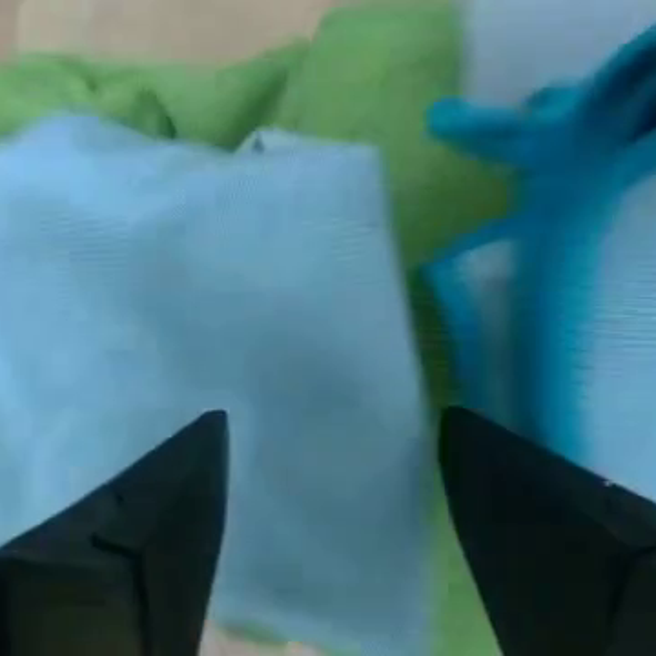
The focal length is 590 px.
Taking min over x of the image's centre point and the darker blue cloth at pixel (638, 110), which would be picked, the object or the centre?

the centre

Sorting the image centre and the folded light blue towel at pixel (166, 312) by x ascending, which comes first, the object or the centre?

the object

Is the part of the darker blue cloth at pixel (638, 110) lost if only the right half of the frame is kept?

no

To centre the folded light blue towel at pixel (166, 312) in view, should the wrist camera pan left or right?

left

